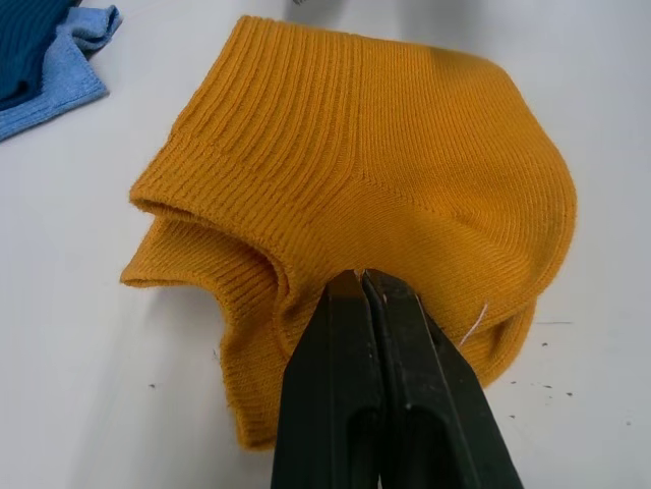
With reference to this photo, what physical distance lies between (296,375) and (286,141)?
0.062 metres

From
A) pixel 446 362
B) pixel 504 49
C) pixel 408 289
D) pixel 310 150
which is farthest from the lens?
pixel 504 49

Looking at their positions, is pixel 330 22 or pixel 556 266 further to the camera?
pixel 330 22

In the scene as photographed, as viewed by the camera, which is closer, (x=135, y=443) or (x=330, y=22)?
(x=135, y=443)

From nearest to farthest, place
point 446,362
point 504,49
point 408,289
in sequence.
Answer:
point 446,362 < point 408,289 < point 504,49

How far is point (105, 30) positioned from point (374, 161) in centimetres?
14.8

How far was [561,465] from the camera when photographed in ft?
0.288

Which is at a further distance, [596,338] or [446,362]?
[596,338]

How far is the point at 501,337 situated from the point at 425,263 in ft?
0.082

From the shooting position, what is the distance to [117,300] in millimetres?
116

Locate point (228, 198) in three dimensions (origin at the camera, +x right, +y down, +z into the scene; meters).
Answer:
(-0.020, -0.009, 0.084)

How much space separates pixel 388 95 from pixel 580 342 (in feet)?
0.286

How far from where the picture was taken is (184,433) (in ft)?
0.315

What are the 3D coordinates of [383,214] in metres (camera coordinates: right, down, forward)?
(0.015, -0.008, 0.107)

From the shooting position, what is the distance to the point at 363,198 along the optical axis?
0.356 feet

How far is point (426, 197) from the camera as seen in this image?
110 mm

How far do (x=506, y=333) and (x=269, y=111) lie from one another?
0.081 meters

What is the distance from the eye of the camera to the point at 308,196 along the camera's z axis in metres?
0.101

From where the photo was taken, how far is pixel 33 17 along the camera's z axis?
18.0 centimetres

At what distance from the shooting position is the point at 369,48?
0.130m

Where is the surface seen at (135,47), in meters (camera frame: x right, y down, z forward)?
(-0.084, -0.087, 0.177)

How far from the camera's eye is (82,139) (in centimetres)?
15.1

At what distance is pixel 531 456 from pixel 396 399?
0.175ft
